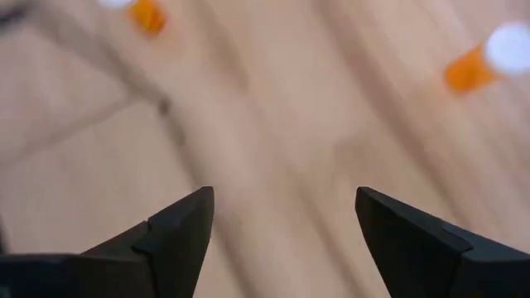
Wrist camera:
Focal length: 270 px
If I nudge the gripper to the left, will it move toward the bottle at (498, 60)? No.
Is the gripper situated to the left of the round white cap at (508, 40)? Yes.
